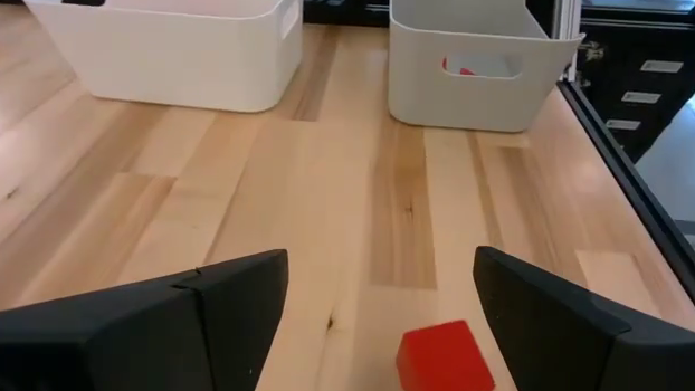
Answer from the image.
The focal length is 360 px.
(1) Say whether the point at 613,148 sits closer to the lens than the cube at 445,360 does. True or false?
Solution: false
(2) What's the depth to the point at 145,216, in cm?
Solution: about 23.4 cm
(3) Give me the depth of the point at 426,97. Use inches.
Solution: about 11.2 in
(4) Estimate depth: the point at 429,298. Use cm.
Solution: about 19.7 cm
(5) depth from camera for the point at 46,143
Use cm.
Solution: about 28.5 cm
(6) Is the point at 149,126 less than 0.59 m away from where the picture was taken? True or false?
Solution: true
